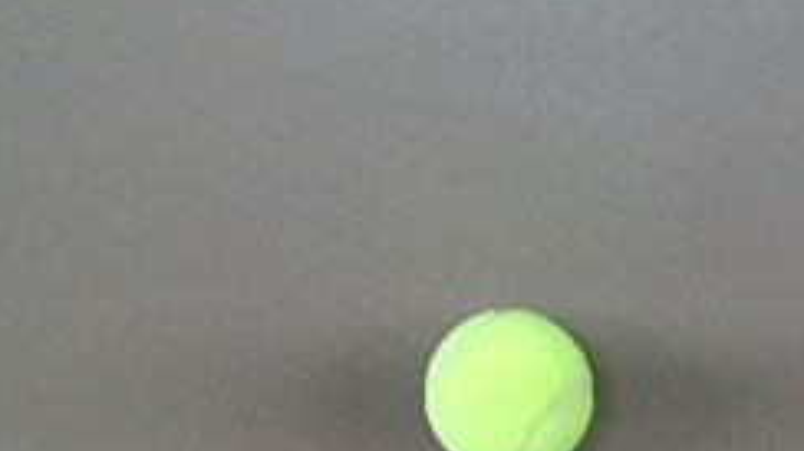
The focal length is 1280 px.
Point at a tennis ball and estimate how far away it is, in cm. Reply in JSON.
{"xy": [512, 403], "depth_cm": 48.2}
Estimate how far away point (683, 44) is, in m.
0.502
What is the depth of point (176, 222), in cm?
53.1
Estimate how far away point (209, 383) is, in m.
0.542
